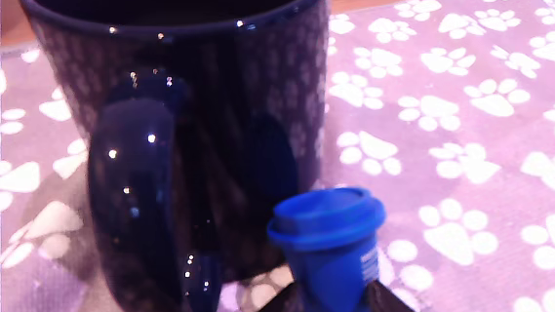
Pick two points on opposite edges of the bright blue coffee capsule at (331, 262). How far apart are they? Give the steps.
Physical span ~ 2.8 cm
Edges: (286, 257), (378, 269)
Apparent span = sqrt((378 - 286)**2 + (269 - 257)**2) = 93 px
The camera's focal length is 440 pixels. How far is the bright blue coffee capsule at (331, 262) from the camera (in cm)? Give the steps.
Distance = focal length * physical span / apparent span = 440 * 2.8 / 93 = 13.2 cm
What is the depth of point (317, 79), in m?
0.132
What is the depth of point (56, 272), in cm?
15.9
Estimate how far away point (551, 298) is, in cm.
16.0
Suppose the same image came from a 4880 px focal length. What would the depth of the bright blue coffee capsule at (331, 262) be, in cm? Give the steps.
Distance = focal length * physical span / apparent span = 4880 * 2.8 / 93 = 146.9 cm
